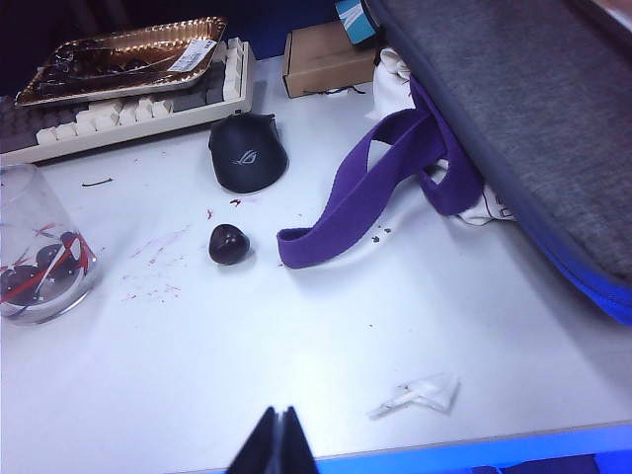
**Question:** the cherry at (228, 244) further from lens than the black mouse at (248, 150)
**Answer:** No.

**Question:** depth from camera for the purple strap at (365, 197)
**Answer:** The depth is 11.6 inches.

**Question:** When you look at this photo, can you tell me which of the two, the spot at pixel (241, 212) or the spot at pixel (599, 142), is positioned farther away from the camera that took it?
**Answer:** The spot at pixel (241, 212) is farther.

**Question:** The spot at pixel (294, 374) is it farther from camera than the spot at pixel (594, 21)?
**Answer:** No.

**Question:** Under 16 inches from the camera, the spot at pixel (118, 453)?
**Answer:** Yes.

**Question:** Estimate depth: the spot at pixel (30, 278).
**Answer:** I'd say 11.7 inches.

**Question:** Find the distance between the spot at pixel (131, 157) and the camera.
**Answer:** 19.8 inches or so.

**Question:** Length of the straight line joining the purple strap at (365, 197) and the spot at pixel (118, 453)?
**Answer:** 7.9 inches

